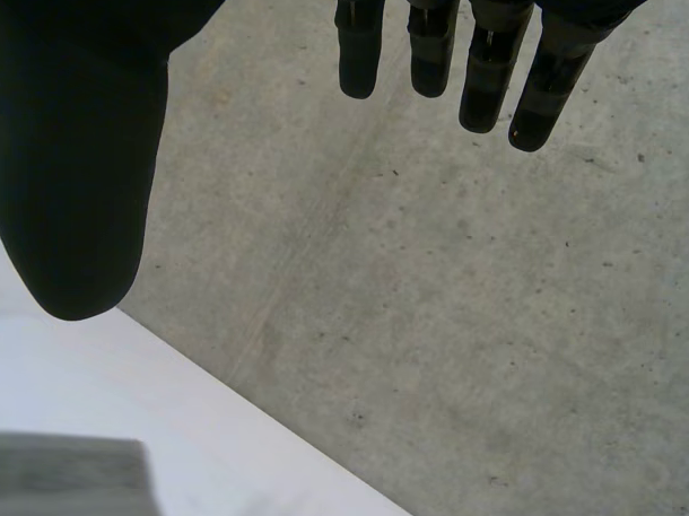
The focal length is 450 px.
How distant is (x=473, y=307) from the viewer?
0.640m

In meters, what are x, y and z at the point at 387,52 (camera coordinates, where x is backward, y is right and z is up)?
(-0.687, 0.068, 0.321)

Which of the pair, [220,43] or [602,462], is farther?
[220,43]

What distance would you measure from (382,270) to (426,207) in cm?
11.5

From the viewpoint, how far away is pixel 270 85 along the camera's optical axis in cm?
73.1

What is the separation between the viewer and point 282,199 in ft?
2.350

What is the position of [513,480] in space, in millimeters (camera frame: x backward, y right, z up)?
(-617, 234, -308)

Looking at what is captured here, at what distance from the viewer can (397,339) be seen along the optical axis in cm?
66.2

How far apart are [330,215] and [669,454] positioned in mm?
559

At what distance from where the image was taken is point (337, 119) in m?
0.702

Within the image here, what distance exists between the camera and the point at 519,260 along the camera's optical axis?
628mm

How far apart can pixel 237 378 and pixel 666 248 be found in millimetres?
646

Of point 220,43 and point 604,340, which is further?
point 220,43

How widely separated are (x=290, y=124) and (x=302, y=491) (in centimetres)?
53.6

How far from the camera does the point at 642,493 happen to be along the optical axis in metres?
0.581

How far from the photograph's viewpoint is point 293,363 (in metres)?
0.698

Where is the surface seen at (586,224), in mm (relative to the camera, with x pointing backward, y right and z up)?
(-609, 333, 47)

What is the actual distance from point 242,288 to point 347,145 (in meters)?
0.285

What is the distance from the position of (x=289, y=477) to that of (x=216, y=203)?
43.4 cm

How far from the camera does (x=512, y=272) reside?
2.066 ft
